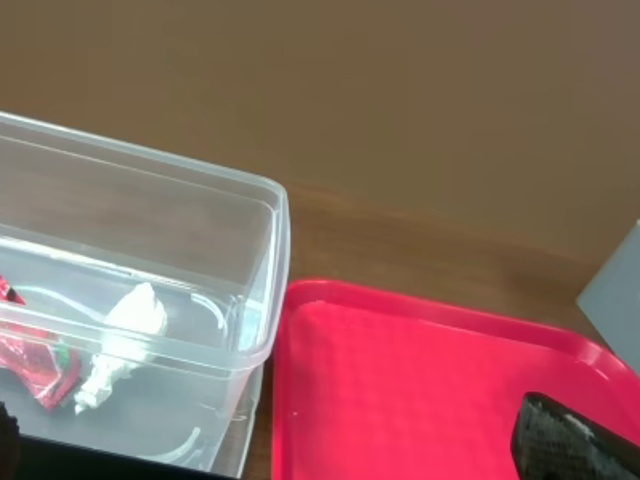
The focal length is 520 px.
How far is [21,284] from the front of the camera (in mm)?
339

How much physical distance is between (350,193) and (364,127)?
0.083m

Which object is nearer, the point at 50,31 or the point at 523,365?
the point at 523,365

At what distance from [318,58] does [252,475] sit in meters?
0.427

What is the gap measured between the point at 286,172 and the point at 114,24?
9.73 inches

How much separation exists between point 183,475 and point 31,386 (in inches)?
4.30

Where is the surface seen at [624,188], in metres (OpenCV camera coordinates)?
(0.356, -0.061, 0.650)

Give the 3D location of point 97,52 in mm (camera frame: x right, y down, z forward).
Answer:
(-241, -203, 538)

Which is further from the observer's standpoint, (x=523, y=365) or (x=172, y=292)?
(x=523, y=365)

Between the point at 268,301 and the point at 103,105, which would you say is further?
the point at 103,105

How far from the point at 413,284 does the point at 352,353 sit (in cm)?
14.0

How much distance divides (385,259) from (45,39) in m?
0.429

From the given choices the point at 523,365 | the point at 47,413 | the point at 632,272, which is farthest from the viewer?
the point at 632,272

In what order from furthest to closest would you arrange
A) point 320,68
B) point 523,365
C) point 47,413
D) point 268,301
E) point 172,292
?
point 320,68, point 523,365, point 172,292, point 47,413, point 268,301

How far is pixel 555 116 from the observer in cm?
60.3

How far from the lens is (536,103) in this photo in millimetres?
594

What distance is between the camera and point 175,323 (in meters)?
0.354

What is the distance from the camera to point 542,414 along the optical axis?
90mm

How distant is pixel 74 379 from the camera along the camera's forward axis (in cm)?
26.9

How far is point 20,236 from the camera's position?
371 millimetres

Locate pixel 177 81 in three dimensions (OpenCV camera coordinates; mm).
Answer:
(-158, -175, 558)

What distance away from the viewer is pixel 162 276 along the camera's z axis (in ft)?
1.284

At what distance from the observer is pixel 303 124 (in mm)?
592
